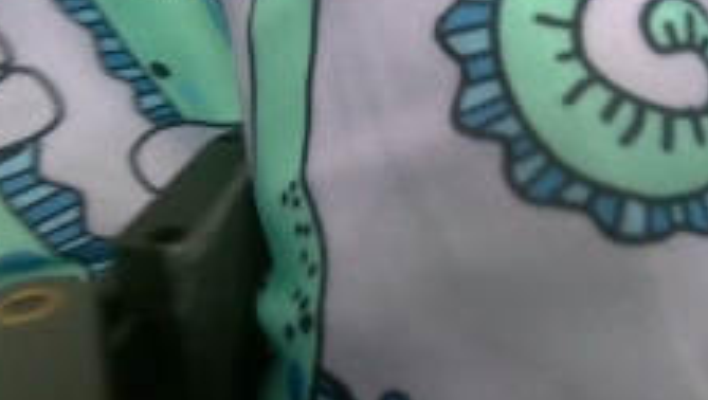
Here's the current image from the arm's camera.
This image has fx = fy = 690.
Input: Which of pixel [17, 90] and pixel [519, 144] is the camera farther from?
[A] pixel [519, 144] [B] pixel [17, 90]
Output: [B]
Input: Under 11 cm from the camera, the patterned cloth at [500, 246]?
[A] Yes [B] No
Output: [A]
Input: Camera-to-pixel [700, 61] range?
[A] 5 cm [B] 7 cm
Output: [B]
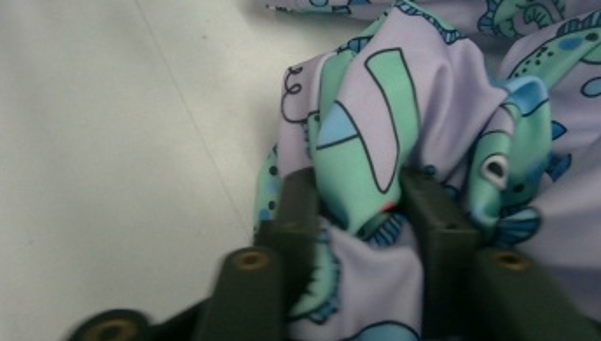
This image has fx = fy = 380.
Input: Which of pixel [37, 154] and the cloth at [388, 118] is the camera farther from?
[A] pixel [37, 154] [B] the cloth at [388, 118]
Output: [A]
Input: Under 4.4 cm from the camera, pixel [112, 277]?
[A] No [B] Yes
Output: [A]
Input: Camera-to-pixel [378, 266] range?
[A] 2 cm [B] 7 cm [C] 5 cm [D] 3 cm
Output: [B]
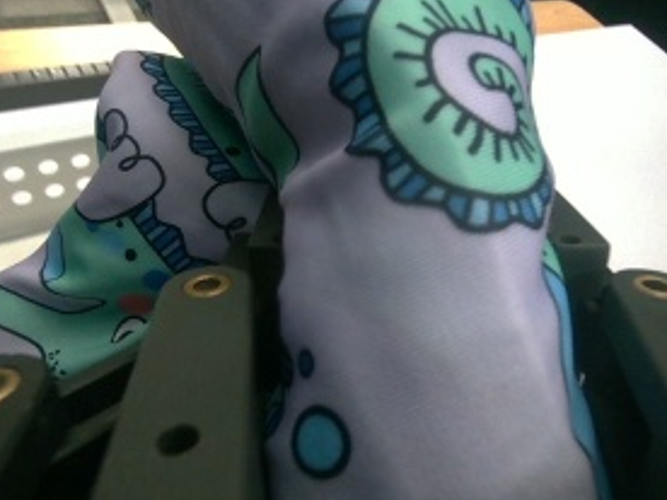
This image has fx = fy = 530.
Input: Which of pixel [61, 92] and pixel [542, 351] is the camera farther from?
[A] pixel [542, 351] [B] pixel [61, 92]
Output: [B]
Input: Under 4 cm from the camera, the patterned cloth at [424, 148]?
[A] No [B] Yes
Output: [A]
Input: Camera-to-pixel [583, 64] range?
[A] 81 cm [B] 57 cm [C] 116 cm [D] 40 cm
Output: [B]
